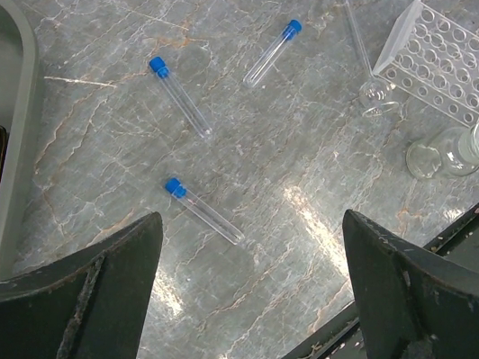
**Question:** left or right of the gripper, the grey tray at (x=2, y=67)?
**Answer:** My answer: left.

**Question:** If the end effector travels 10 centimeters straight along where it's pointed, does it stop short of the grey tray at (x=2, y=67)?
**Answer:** Yes

